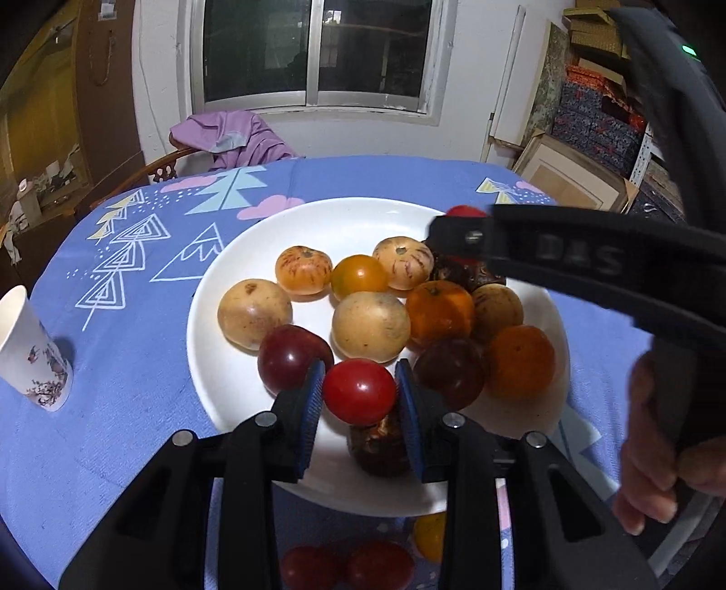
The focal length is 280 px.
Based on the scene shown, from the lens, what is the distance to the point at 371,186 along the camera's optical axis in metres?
0.348

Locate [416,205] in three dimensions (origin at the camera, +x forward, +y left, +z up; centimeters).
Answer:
(25.7, -5.6, 9.1)

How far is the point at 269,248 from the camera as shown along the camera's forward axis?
21.4 cm

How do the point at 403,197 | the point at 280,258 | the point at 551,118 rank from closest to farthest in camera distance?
1. the point at 280,258
2. the point at 403,197
3. the point at 551,118

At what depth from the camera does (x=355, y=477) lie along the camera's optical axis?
4.36 inches

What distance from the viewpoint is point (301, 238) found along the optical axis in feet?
0.761

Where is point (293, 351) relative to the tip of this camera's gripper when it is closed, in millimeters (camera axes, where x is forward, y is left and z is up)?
(-6, 30, 11)

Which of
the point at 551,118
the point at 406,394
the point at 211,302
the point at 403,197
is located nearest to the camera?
the point at 406,394

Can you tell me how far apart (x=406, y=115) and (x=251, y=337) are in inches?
50.17

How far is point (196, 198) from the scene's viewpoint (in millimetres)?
311

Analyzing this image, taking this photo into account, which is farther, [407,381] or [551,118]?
[551,118]

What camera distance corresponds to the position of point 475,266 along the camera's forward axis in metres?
0.186

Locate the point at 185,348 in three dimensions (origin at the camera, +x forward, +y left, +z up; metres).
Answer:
(0.167, 0.122, -0.035)

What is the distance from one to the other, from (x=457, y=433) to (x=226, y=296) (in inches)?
5.34

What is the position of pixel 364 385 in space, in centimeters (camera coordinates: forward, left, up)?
(10.0, -0.2, -3.2)

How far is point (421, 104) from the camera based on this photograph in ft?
3.567

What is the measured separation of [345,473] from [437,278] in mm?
138

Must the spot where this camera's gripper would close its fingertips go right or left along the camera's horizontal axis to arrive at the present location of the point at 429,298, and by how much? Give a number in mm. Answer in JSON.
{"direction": "right", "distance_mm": 41}

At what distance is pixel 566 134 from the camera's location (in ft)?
3.066

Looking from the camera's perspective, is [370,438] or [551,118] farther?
[551,118]

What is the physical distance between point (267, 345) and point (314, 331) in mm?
57

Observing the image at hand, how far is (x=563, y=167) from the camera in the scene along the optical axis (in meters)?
0.905

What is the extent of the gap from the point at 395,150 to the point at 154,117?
44.23 inches

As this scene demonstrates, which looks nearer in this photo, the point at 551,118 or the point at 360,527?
the point at 360,527

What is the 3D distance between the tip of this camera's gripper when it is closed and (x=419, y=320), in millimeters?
49

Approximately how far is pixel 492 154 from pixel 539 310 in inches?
54.41

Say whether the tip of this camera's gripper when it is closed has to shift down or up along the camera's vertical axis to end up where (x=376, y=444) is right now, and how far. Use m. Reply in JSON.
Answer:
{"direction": "down", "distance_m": 0.028}
